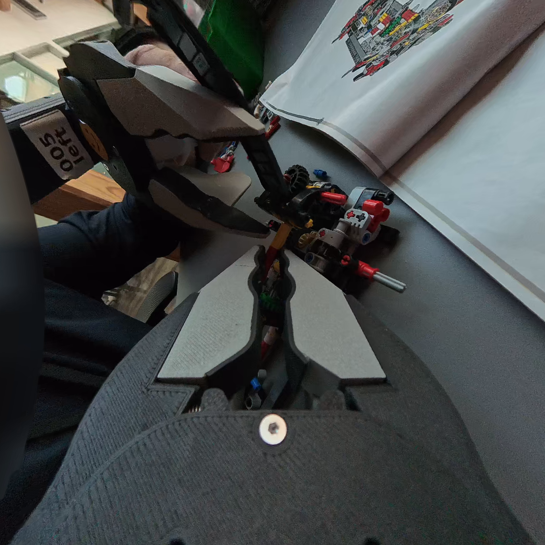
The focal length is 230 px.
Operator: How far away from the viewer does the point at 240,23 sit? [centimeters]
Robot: 41.6
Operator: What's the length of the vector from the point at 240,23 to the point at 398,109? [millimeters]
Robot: 481
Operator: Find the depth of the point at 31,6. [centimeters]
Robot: 347.7
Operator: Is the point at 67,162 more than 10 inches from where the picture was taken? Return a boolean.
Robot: false
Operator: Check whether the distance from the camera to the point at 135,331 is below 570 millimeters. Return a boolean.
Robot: true
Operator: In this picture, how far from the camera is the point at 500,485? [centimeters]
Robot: 7.6
